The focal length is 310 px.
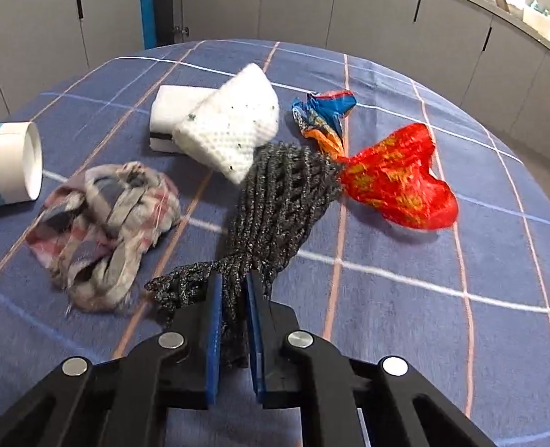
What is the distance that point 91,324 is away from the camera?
12.4 cm

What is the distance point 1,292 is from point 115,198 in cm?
8.9

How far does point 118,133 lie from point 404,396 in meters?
0.239

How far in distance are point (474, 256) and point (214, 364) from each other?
7.48 inches

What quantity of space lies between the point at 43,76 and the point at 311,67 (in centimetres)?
90.5

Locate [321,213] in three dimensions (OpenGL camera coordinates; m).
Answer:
(0.024, 0.005, -0.160)

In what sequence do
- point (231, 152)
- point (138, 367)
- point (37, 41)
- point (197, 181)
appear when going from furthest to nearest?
point (37, 41)
point (197, 181)
point (231, 152)
point (138, 367)

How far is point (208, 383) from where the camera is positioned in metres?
0.066

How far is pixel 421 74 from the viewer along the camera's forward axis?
1408 millimetres

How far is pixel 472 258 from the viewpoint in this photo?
0.182 m

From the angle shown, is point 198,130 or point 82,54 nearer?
point 198,130

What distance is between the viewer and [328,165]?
0.159 m

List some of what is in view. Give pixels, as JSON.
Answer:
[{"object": "dark mesh", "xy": [275, 206]}]

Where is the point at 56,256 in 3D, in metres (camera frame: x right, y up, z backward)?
(-0.115, -0.020, -0.136)

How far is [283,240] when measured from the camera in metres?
0.144

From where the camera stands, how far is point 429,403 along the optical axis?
5.7 cm

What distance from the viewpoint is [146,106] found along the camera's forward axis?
235mm

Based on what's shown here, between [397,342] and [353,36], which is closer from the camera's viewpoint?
[397,342]
